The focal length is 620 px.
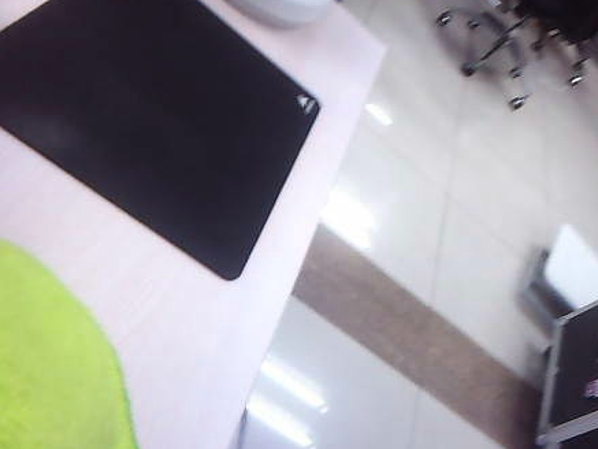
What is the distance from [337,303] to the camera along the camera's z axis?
176.4cm

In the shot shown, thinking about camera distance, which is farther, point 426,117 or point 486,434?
point 426,117

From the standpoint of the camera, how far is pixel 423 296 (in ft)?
6.627

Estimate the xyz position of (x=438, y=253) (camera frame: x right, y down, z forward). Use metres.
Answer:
(0.501, 0.106, 2.200)

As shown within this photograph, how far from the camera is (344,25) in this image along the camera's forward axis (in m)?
0.906

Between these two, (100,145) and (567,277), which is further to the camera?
(567,277)

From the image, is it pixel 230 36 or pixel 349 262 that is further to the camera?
pixel 349 262

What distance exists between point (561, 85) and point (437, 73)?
1.578 meters

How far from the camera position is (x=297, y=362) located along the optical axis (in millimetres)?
1570

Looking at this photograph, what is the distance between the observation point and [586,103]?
424.2 centimetres

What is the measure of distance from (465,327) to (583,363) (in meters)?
0.377

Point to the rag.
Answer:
(0, 390)

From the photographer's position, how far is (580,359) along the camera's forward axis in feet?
6.226

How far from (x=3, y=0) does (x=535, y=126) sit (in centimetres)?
332.9

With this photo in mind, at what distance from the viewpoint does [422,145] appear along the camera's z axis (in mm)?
2551

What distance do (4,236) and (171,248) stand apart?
0.405ft

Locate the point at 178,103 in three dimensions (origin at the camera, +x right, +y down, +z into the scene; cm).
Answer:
(-11.5, -11.6, 60.5)

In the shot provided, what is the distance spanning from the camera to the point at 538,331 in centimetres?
230.9
